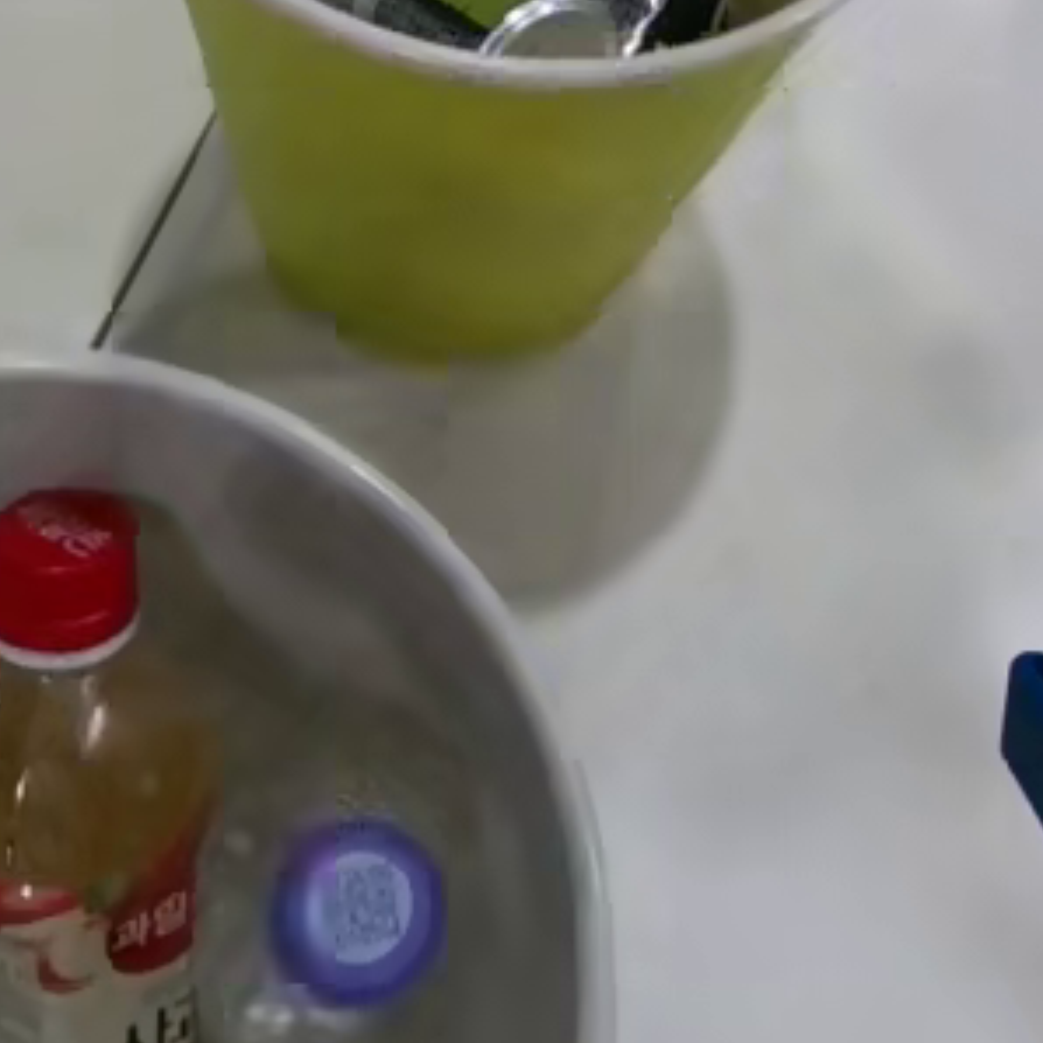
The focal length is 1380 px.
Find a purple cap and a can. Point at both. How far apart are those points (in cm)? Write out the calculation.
Purple cap: at (351, 908), depth ≈ 23.9 cm
Can: at (544, 22), depth ≈ 33.0 cm
Difference in the image plane ≈ 17.8 cm
Depth difference = 33.0 - 23.9 = 9.1 cm
Total distance = √(difference in the image plane² + depth difference²) = √(17.8² + 9.1²) = 20.0 cm
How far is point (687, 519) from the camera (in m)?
0.488
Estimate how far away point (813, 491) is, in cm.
49.7
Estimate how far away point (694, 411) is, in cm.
50.5
